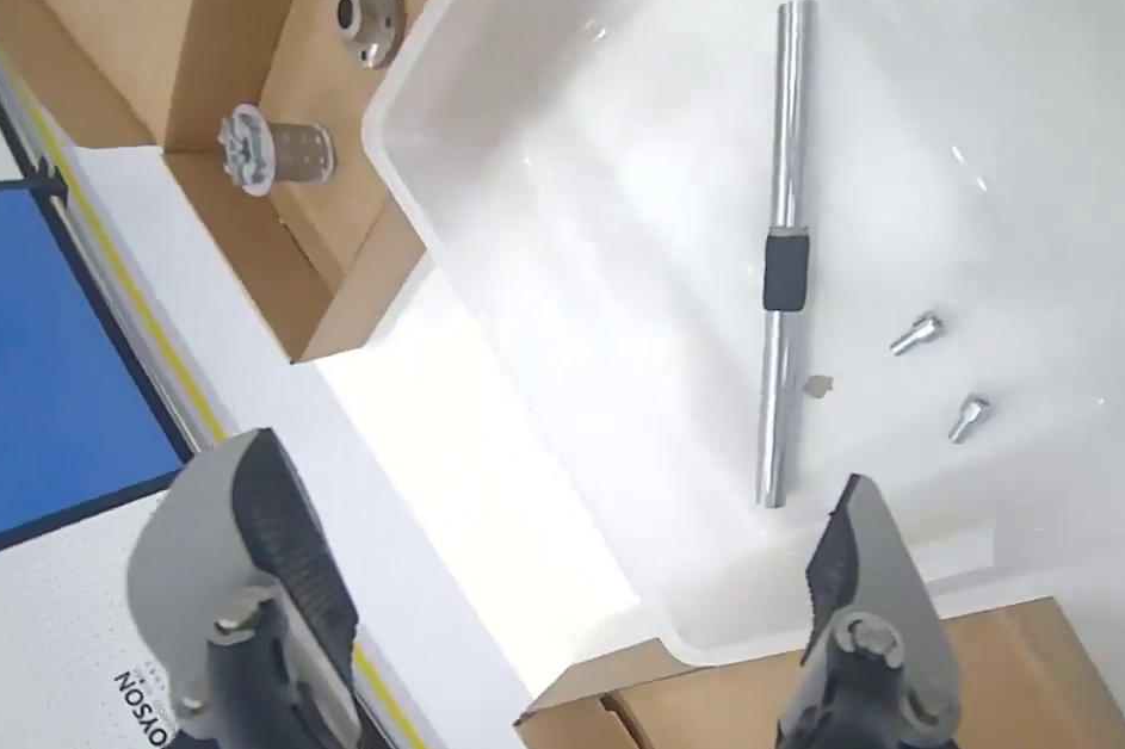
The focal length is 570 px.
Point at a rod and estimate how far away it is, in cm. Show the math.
Pixel: (793, 122)
Opposite edges: (773, 509), (800, 0)
Apparent size = sqrt((800 - 773)^2 + (509 - 0)^2) = 510 px
Physical size ≈ 22.4 cm
Distance = focal length * physical size / apparent size = 570 * 22.4 / 510 = 25.0 cm
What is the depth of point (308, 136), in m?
0.40
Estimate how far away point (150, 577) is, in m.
0.09
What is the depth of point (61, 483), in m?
1.65
